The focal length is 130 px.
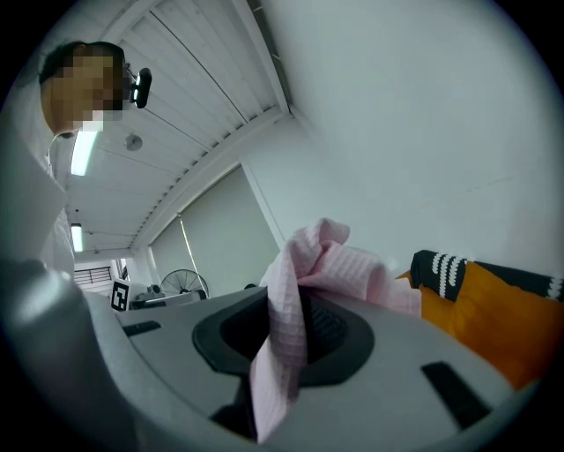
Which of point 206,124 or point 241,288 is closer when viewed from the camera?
point 206,124

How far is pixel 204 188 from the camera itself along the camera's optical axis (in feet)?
6.610

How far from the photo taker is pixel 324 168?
4.699 feet

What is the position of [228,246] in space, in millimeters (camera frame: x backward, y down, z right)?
(-1912, 361, -852)

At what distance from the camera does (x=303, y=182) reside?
1.488m

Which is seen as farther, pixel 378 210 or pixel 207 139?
pixel 207 139

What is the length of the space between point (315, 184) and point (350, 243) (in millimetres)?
755

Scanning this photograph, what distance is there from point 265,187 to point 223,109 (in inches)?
45.03

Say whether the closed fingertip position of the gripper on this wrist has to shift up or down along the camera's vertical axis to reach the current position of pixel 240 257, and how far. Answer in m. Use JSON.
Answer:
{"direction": "down", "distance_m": 0.451}

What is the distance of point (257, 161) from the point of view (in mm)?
1638

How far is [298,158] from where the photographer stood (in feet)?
4.956

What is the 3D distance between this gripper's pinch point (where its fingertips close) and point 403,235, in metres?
1.122

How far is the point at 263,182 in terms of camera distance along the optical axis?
1608 mm

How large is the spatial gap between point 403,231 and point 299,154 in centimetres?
135.0

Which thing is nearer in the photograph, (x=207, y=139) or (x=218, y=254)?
(x=207, y=139)

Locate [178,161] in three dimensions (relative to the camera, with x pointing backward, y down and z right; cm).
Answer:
(-157.9, -93.1, -160.1)

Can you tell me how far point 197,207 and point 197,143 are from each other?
1.072m

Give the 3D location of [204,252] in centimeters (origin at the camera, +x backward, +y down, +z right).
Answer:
(-203.5, 51.1, -137.7)

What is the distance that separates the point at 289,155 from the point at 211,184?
1377mm

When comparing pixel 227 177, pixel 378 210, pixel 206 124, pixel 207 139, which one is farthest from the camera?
pixel 227 177

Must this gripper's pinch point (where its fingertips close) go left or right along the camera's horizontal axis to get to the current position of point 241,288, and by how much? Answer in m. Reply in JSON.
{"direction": "left", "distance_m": 0.644}

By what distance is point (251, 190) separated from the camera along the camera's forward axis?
184.4 cm

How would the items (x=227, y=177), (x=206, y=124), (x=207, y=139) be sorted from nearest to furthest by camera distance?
1. (x=206, y=124)
2. (x=207, y=139)
3. (x=227, y=177)

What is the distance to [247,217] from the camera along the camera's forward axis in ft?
6.064

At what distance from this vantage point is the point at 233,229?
6.234 ft

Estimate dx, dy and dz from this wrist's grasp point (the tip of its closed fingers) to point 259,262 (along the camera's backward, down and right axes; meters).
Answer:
(-1.682, 0.499, -0.344)

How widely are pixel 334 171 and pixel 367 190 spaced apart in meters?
0.493
